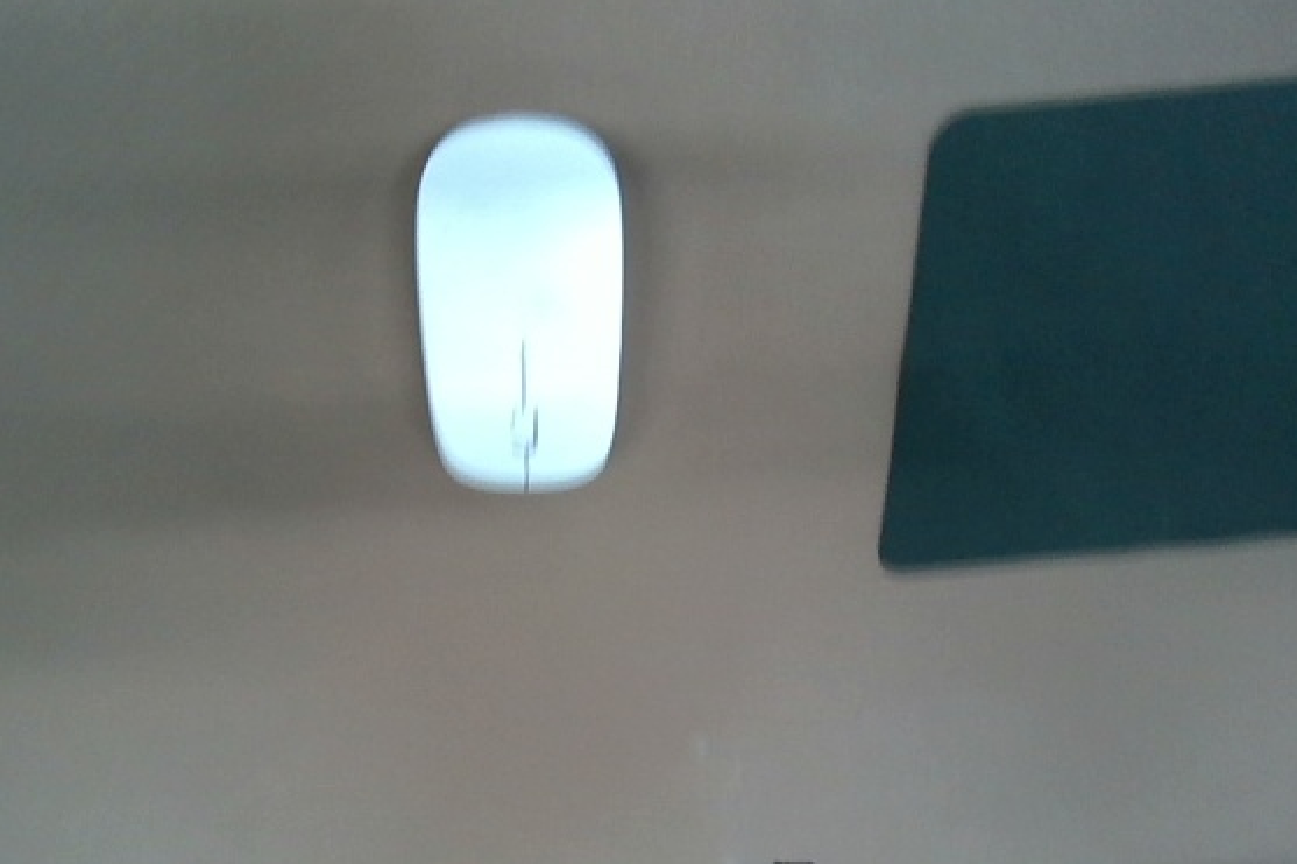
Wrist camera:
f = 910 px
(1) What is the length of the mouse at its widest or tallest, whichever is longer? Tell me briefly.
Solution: 118 mm end to end.
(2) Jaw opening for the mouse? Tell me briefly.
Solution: Best guess: 61 mm.
